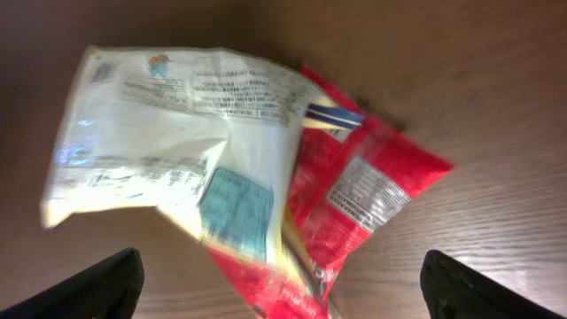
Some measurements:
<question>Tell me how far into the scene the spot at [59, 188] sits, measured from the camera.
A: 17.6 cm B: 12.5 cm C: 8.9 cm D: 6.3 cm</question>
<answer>A: 17.6 cm</answer>
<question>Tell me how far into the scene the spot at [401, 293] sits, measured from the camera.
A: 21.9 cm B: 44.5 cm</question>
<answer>A: 21.9 cm</answer>
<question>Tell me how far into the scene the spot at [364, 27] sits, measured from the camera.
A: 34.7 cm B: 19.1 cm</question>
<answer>B: 19.1 cm</answer>
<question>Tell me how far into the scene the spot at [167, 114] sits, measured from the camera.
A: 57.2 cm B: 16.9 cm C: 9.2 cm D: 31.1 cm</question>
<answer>B: 16.9 cm</answer>
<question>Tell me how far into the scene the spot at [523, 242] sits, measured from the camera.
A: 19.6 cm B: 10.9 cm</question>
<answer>A: 19.6 cm</answer>
